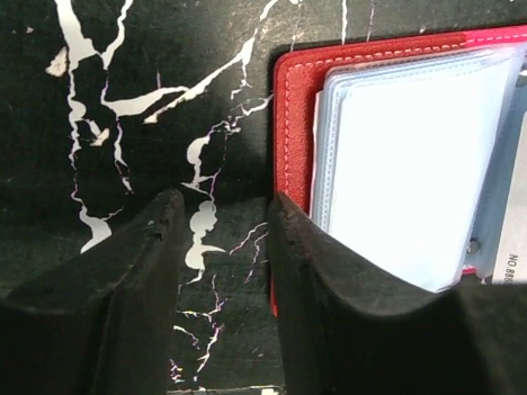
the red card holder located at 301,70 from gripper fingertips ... 0.05m
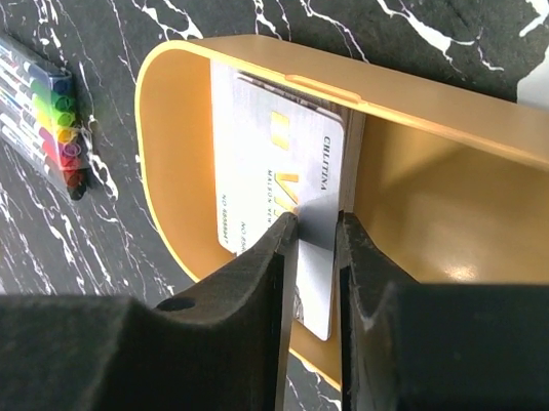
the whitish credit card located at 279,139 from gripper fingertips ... 0.03m
